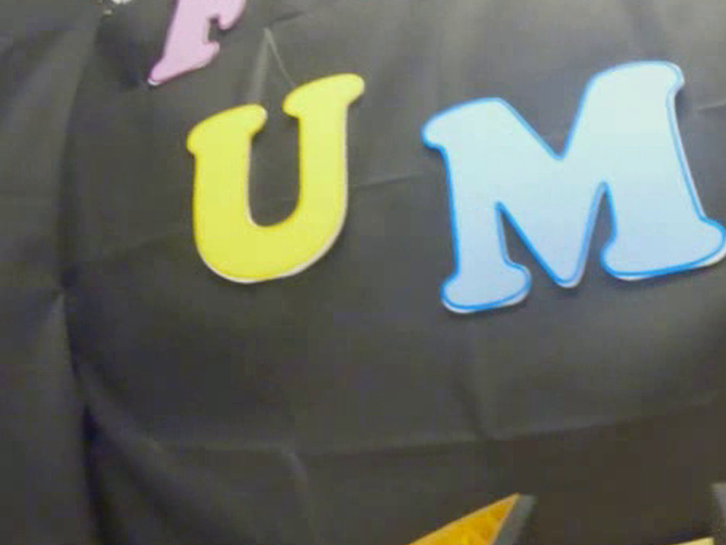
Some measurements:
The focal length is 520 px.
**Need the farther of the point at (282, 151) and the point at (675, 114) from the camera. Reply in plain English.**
Looks like the point at (282, 151).

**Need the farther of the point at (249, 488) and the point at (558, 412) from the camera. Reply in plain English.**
Looks like the point at (249, 488).

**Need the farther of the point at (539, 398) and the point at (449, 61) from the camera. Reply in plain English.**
Looks like the point at (449, 61).

